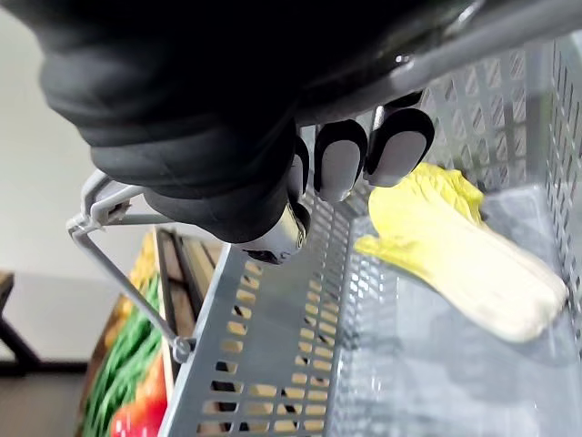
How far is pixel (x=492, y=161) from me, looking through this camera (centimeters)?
26.5 cm.
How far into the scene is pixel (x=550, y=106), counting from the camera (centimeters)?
20.5 cm.
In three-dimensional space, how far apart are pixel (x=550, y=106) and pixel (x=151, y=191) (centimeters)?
28.4 cm.
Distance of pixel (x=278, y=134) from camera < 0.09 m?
Yep.
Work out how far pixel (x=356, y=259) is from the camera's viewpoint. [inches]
14.0 in.
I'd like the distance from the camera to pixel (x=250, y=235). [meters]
0.086 m.
